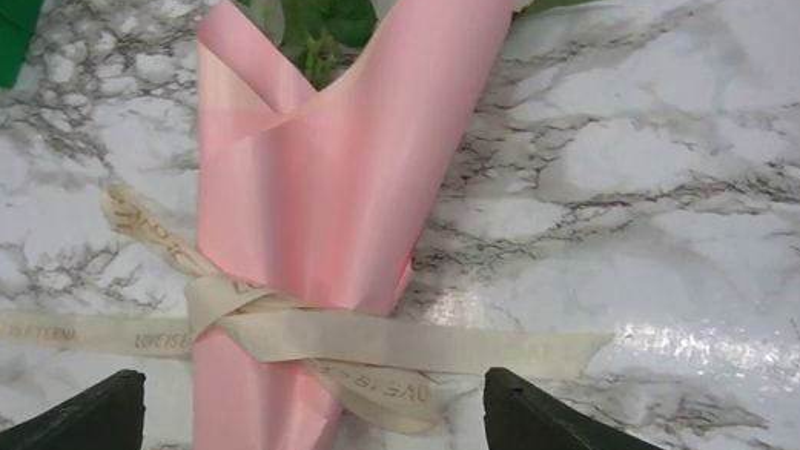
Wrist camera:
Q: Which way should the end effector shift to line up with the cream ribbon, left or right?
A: Right
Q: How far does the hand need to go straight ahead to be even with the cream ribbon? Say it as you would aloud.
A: Ninety-seven millimetres
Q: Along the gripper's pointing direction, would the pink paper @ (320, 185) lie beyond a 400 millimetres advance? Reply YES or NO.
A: NO
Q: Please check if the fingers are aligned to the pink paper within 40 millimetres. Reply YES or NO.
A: NO
